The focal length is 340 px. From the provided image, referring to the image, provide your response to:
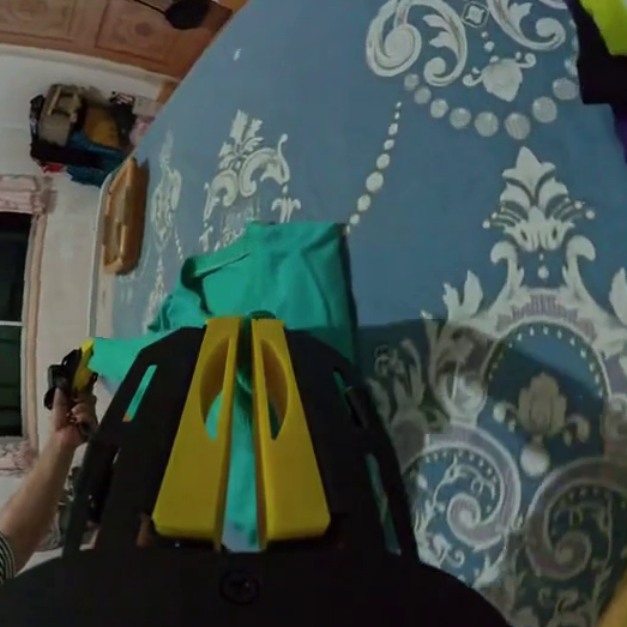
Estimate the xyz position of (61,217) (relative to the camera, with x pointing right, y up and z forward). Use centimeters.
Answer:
(-289.1, 119.3, 313.2)

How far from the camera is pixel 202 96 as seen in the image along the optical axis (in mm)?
757

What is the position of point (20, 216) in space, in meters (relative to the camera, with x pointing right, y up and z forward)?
(-3.468, 1.267, 2.968)

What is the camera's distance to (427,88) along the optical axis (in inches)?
12.24

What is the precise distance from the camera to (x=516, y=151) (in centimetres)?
25.0

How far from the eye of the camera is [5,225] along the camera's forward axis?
285.0cm

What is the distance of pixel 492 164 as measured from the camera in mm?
267

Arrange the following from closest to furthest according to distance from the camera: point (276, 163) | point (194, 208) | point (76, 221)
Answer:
point (276, 163) → point (194, 208) → point (76, 221)

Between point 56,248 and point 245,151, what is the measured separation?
380.1cm

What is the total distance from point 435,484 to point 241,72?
784 millimetres

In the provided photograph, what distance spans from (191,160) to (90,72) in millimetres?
3182

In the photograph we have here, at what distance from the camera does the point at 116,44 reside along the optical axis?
2.228m

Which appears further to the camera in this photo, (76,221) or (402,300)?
(76,221)

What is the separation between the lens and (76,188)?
322.8cm

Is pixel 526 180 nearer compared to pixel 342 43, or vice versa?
pixel 526 180

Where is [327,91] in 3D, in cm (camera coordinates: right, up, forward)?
(3.3, 31.1, 42.4)

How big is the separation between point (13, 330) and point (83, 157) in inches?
88.01

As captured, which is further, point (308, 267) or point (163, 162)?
point (163, 162)

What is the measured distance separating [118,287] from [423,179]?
1.490 meters

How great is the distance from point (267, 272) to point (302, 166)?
16.2 cm

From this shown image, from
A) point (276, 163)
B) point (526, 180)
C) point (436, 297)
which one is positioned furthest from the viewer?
point (276, 163)

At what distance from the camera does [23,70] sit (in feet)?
6.472

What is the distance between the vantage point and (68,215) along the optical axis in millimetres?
3184
